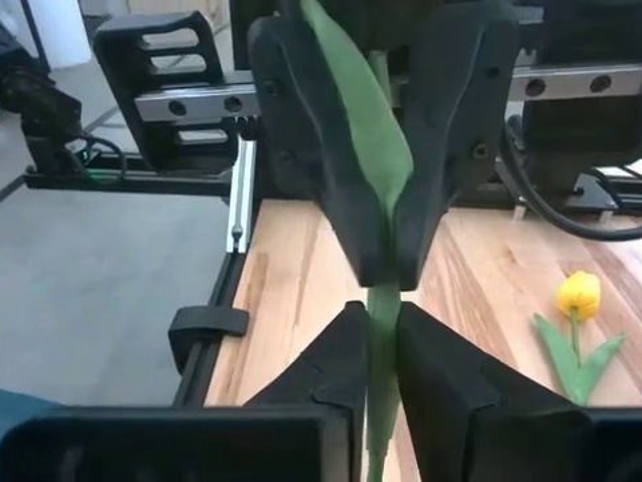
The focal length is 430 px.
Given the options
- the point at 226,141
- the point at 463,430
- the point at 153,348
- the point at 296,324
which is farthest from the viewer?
the point at 153,348

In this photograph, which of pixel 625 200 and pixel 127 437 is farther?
pixel 625 200

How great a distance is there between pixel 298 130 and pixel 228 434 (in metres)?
0.11

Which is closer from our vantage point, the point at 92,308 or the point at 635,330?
the point at 635,330

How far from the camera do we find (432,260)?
43.7 centimetres

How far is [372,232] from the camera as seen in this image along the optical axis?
9.2 cm

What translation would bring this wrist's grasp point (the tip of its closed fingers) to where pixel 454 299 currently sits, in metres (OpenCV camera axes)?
(0.107, 0.034, 0.282)

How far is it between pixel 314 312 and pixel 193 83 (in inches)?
9.68

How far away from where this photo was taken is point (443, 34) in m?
0.12

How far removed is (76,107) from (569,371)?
1.873 feet

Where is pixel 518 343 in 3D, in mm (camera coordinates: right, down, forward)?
(163, 84, 349)

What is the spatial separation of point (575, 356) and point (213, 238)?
1685mm

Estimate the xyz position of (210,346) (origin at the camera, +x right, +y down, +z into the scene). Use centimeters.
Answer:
(-8.6, 8.2, 34.0)

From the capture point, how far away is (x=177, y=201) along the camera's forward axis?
2.11m

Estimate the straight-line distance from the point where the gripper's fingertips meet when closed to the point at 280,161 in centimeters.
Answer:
6.6

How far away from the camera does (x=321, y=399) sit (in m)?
0.06

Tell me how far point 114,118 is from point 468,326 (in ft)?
10.01

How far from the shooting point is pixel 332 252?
1.453ft

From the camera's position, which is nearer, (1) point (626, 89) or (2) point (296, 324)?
(1) point (626, 89)

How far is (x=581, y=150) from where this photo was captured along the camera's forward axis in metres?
0.15

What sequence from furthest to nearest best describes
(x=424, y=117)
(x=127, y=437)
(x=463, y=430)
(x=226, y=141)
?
(x=226, y=141) > (x=424, y=117) > (x=463, y=430) > (x=127, y=437)

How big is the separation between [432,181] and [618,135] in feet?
0.33

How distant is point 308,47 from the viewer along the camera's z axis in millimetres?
120

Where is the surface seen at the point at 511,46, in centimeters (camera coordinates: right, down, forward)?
(5.4, -5.5, 11.9)

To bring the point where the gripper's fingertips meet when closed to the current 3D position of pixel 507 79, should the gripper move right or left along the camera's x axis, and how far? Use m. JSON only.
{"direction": "right", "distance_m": 0.040}

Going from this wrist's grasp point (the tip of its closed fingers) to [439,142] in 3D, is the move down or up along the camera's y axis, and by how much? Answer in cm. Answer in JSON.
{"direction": "up", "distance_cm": 4.3}

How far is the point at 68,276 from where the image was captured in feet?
5.42
